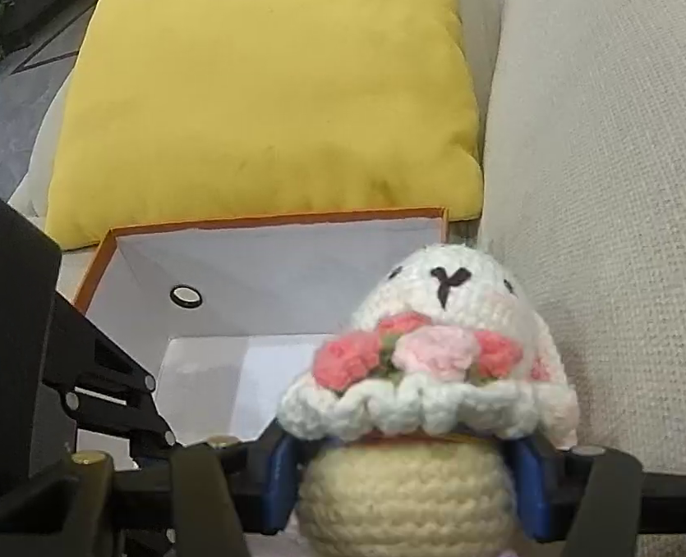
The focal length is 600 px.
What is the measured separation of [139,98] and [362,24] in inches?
8.41

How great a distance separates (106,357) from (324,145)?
281 mm

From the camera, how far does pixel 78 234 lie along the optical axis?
22.30 inches

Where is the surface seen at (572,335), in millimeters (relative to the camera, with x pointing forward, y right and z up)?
(216, 85, -22)

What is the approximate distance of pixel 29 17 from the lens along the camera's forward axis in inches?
107.80

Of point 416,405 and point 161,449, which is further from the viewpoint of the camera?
point 161,449

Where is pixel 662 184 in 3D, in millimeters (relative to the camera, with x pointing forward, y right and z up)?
(178, 103, 30)

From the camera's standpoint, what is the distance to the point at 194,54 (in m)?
0.52

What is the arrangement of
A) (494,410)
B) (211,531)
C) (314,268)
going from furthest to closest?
1. (314,268)
2. (494,410)
3. (211,531)

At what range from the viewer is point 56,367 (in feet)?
0.64

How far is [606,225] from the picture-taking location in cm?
20.9

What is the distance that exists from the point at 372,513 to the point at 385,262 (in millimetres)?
273

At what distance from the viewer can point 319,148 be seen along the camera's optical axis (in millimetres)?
464

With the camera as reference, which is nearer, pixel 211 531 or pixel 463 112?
pixel 211 531

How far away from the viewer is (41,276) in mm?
147

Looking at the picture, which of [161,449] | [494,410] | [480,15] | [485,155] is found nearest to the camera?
[494,410]

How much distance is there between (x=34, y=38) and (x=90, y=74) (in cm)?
282.9

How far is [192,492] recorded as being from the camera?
81mm

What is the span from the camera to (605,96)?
23.8cm

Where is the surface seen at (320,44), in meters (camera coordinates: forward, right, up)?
(0.479, -0.021, 0.191)

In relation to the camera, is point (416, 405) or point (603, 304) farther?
point (603, 304)

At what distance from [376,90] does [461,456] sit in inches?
15.88

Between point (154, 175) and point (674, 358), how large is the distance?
45.5 centimetres
